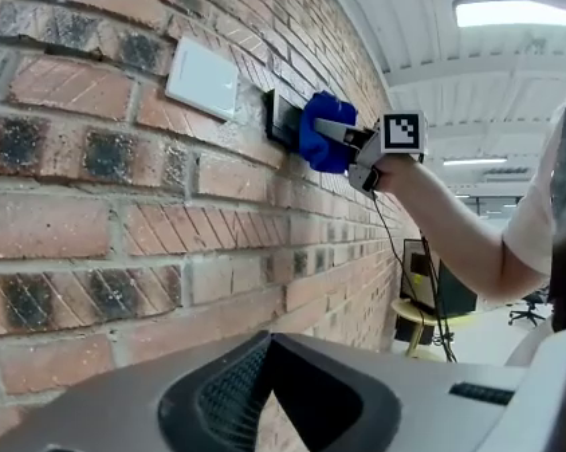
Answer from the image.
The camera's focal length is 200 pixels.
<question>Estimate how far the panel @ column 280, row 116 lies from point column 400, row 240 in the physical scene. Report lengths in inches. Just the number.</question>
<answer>74.8</answer>
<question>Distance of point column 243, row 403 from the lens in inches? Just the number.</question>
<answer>2.8</answer>
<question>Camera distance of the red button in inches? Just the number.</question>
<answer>Not in this picture.</answer>
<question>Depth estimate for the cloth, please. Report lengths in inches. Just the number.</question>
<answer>13.8</answer>
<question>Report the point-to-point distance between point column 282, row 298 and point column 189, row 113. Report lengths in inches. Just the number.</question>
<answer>12.0</answer>
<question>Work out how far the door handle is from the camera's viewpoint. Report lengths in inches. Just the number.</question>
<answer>No door handle in this image.</answer>
